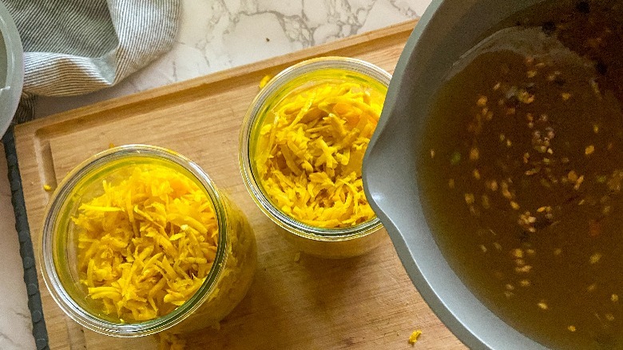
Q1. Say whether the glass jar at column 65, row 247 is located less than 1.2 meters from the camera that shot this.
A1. yes

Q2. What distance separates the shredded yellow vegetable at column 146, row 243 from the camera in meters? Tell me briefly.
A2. 0.508 meters, roughly.

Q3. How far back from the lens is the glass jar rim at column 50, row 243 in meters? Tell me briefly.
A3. 0.510 meters.

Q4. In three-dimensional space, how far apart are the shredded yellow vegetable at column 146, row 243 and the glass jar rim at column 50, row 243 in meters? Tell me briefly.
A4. They're about 0.053 meters apart.

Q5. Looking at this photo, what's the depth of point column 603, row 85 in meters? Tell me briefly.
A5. Somewhere near 0.463 meters.

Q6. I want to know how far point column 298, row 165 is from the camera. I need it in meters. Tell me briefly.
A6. 0.514 meters, roughly.

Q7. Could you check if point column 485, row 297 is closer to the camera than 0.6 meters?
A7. yes

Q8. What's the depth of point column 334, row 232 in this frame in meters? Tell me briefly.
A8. Estimated at 0.492 meters.

